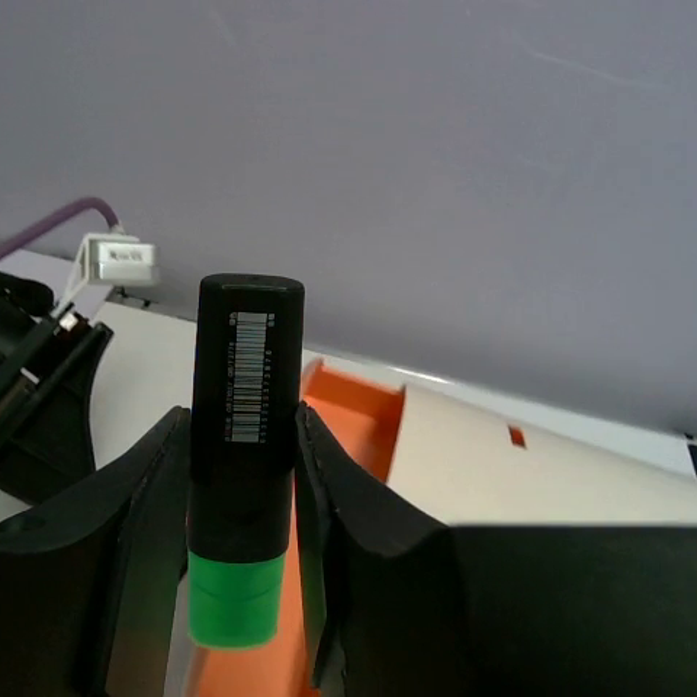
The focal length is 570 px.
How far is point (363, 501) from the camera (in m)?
0.09
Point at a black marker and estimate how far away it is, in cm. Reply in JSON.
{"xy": [250, 315], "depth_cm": 13.0}
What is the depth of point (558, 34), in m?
0.42
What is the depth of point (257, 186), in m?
0.58
